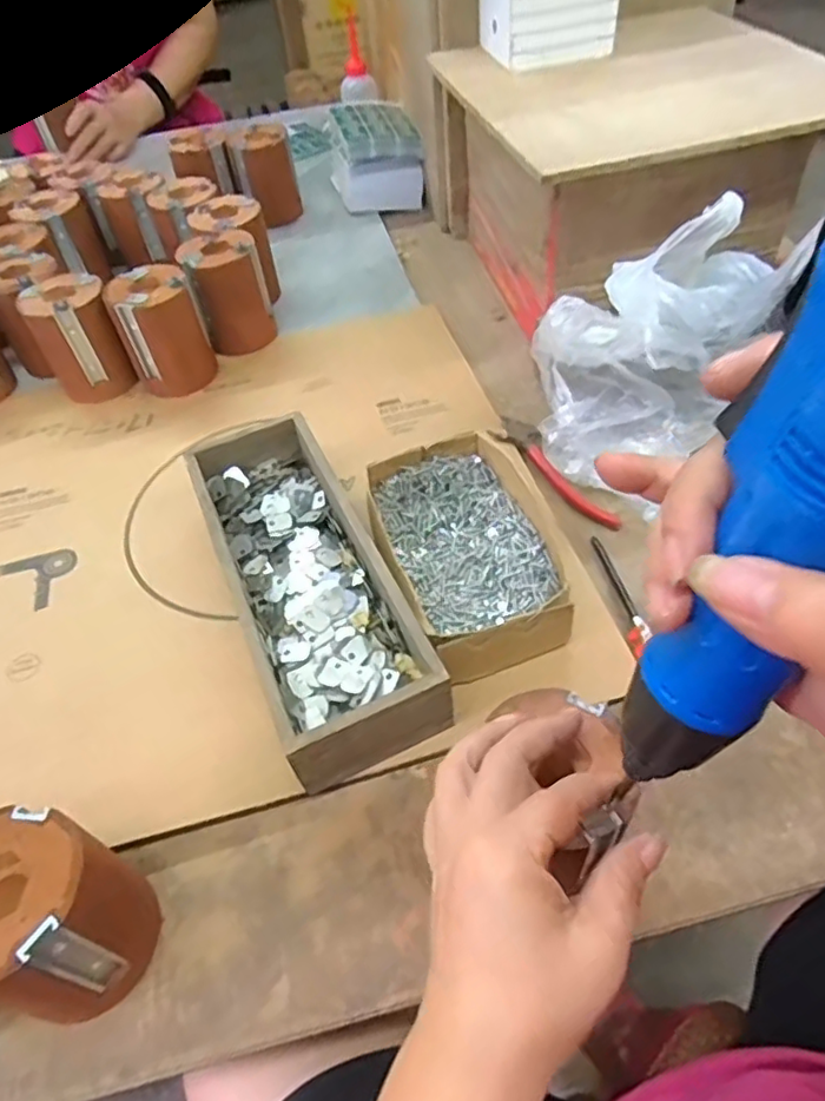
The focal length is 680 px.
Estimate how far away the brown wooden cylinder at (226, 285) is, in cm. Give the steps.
Opposite edges: (207, 232), (255, 352)
Physical size ≈ 13.4 cm
Size in pixels = √((255 - 207)² + (352 - 232)²) = 129 px
Depth = focal length · physical size / size in pixels = 680 · 13.4 / 129 = 70.6 cm
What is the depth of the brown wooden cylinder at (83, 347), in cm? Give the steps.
Opposite edges: (53, 276), (100, 402)
Physical size ≈ 13.4 cm
Size in pixels = √((100 - 53)² + (402 - 276)²) = 134 px
Depth = focal length · physical size / size in pixels = 680 · 13.4 / 134 = 68.0 cm
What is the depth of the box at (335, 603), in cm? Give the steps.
Opposite edges: (260, 425), (384, 762)
Physical size ≈ 25.6 cm
Size in pixels = √((384 - 260)² + (762 - 425)²) = 359 px
Depth = focal length · physical size / size in pixels = 680 · 25.6 / 359 = 48.5 cm
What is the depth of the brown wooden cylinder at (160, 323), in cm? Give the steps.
Opposite edges: (136, 268), (187, 396)
Physical size ≈ 13.5 cm
Size in pixels = √((187 - 136)² + (396 - 268)²) = 138 px
Depth = focal length · physical size / size in pixels = 680 · 13.5 / 138 = 66.5 cm
